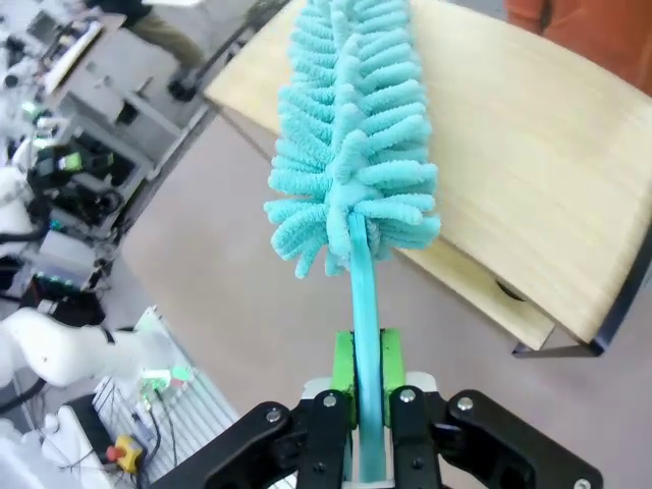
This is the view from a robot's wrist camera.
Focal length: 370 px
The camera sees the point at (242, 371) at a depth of 61.1 centimeters.
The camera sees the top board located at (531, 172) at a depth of 18.6 centimeters.
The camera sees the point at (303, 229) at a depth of 15.8 centimeters.
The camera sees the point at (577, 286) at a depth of 16.2 centimeters.
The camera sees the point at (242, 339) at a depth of 62.9 centimeters.
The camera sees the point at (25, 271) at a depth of 193.1 centimeters.
